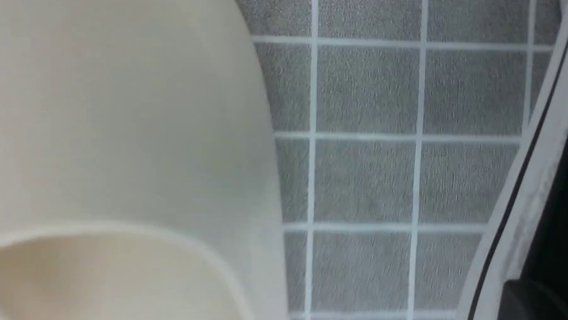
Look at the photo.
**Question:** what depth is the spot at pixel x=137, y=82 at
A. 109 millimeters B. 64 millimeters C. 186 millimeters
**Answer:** C.

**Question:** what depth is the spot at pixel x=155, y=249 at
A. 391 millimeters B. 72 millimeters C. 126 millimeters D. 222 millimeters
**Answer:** D.

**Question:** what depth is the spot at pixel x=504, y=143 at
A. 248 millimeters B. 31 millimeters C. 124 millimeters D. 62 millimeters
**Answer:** A.

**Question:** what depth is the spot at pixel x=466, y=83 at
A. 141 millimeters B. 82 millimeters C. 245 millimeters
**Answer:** C.

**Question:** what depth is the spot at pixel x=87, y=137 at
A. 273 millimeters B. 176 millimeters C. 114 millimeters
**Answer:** B.

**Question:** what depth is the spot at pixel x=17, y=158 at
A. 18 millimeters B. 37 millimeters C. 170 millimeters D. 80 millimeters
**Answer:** C.

